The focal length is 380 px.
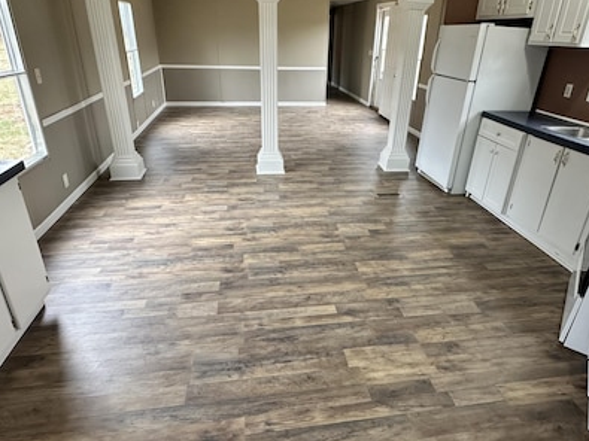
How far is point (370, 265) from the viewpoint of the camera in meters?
2.91

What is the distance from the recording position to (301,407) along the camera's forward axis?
185 cm

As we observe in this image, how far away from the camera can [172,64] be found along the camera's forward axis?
312 inches

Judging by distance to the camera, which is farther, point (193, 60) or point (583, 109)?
point (193, 60)

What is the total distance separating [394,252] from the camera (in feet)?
10.1

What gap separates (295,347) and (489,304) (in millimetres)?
1359

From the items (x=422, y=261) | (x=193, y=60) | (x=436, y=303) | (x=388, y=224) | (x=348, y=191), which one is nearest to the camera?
(x=436, y=303)

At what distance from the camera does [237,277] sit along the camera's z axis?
9.08 feet

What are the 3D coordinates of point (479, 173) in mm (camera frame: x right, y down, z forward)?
(1960, -504, 3867)

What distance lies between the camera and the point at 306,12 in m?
7.66

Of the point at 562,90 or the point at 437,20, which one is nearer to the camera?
the point at 562,90

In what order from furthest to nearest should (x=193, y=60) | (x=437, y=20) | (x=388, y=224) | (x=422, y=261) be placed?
(x=193, y=60)
(x=437, y=20)
(x=388, y=224)
(x=422, y=261)

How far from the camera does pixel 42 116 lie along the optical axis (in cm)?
334

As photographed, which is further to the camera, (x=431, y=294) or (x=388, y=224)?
(x=388, y=224)

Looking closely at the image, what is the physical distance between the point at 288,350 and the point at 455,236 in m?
1.98

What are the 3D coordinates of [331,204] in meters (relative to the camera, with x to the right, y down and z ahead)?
(0.40, -0.17, 3.89)

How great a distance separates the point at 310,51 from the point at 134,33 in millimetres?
3506

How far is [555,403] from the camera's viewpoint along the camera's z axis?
187 centimetres

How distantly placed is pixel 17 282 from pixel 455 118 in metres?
3.92

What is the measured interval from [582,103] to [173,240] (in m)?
3.92

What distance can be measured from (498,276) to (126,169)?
13.1ft

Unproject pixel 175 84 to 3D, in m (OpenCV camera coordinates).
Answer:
(-2.54, -2.96, 8.11)

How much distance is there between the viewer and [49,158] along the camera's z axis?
3475 mm
